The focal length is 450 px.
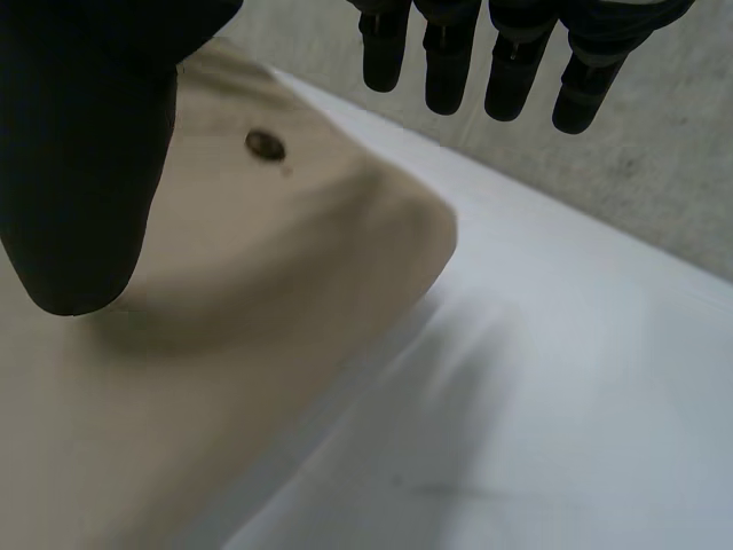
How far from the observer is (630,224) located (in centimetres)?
56.6

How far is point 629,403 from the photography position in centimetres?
25.7

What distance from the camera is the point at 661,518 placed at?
7.67 inches

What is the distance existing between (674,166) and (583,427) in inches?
17.20

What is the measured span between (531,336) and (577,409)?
2.32 inches

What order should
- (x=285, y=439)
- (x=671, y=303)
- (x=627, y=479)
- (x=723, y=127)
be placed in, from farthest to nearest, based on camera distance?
1. (x=723, y=127)
2. (x=671, y=303)
3. (x=627, y=479)
4. (x=285, y=439)

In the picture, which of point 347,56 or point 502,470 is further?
point 347,56

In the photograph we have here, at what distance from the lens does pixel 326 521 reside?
154 mm

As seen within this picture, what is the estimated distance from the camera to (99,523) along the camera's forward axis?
134mm

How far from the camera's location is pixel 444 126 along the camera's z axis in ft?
2.176

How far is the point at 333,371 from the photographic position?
0.212m

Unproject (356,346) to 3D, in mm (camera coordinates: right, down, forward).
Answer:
(-3, 38, 230)

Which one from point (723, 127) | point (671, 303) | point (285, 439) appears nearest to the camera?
point (285, 439)

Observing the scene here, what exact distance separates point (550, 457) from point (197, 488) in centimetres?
15.3

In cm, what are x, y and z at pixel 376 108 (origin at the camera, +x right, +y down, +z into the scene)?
(2.2, -25.9, 71.6)

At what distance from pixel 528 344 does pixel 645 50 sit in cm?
43.1

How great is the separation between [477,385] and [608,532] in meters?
0.081

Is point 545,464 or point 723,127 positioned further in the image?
point 723,127

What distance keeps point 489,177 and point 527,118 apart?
9.2cm

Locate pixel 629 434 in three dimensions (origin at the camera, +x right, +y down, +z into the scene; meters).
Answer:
(0.140, 0.086, 0.235)

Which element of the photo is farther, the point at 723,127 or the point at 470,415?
the point at 723,127

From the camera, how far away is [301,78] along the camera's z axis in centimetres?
77.7

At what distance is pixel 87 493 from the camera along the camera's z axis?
0.139m
